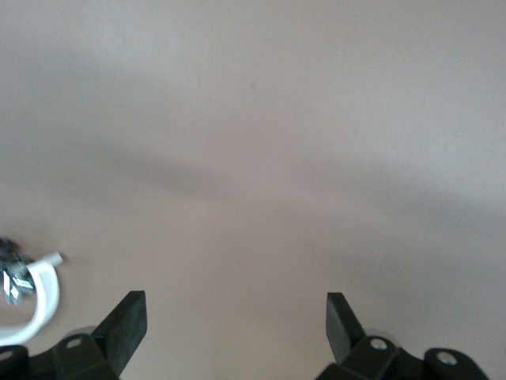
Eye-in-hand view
- Sideways, where's the white arc-shaped clip located at (x=43, y=272) compared to the fingertips? Answer in mm.
- 243 millimeters left
- Depth estimate for the white arc-shaped clip located at (x=43, y=272), please. Answer in mm.
- 362 millimeters
